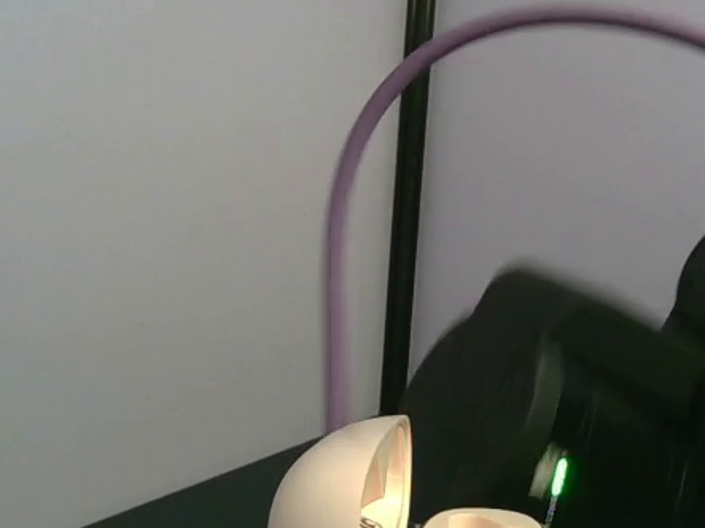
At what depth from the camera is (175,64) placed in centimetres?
75.0

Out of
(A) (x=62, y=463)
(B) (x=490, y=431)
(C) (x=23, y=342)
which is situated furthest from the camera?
(A) (x=62, y=463)

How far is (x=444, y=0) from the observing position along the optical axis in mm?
956

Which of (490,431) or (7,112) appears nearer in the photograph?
(490,431)

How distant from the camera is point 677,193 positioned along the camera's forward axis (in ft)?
2.447

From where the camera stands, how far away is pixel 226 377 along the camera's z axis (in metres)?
0.870

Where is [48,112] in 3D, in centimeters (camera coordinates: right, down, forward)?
(-26.7, -13.6, 67.7)

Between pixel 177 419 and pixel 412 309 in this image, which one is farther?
pixel 412 309

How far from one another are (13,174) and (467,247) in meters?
0.543

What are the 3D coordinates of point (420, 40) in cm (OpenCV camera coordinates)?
(9.8, -31.2, 96.9)

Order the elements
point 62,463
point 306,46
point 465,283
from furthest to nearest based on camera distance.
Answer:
point 465,283 → point 306,46 → point 62,463

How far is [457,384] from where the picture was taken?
0.169 meters

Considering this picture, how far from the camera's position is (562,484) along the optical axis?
155mm

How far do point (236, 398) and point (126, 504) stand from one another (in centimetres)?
16.4

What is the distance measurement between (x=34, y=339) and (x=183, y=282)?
15.8 cm

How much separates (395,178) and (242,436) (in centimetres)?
40.7

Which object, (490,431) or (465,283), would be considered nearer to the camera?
(490,431)

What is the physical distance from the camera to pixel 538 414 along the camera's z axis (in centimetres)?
14.3

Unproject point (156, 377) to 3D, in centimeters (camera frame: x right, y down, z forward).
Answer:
(-20.9, 12.5, 80.7)

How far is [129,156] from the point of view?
73.5 centimetres

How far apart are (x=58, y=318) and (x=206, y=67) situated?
29.5 cm

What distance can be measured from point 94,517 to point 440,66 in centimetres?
69.7

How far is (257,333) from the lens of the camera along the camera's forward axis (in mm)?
890
